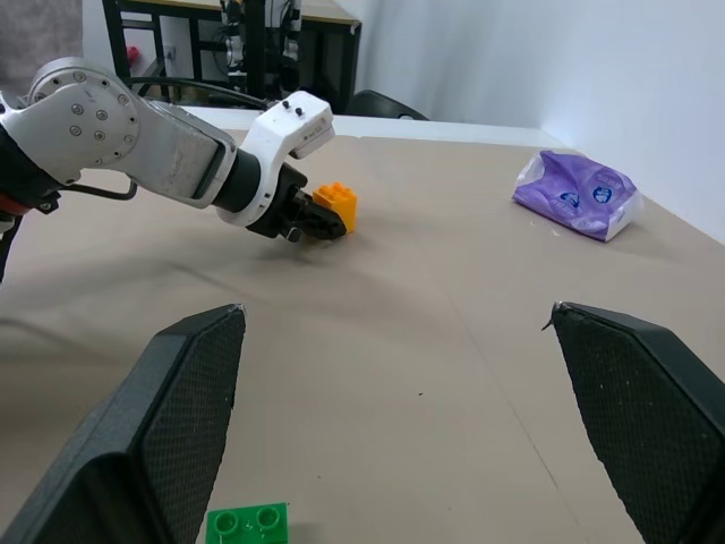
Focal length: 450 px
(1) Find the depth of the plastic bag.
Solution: around 20.2 inches
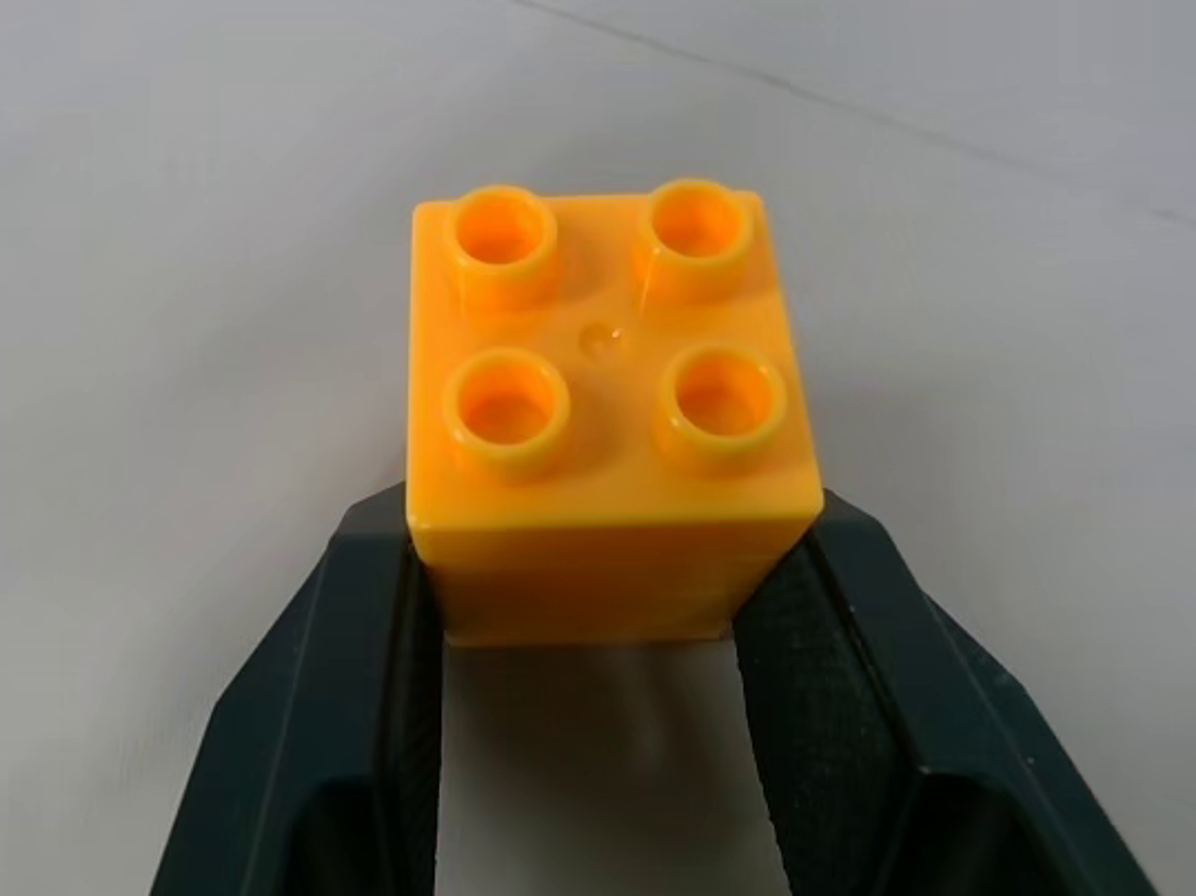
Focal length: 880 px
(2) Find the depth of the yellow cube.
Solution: around 2.8 inches
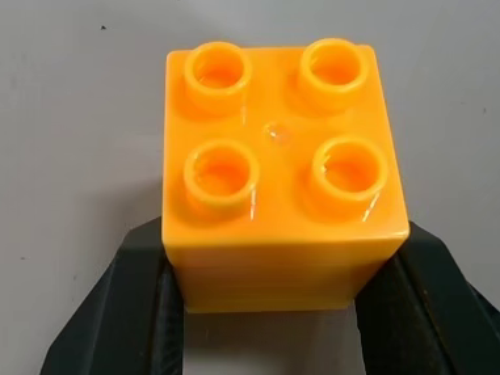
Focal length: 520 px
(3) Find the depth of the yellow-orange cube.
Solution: around 2.8 inches
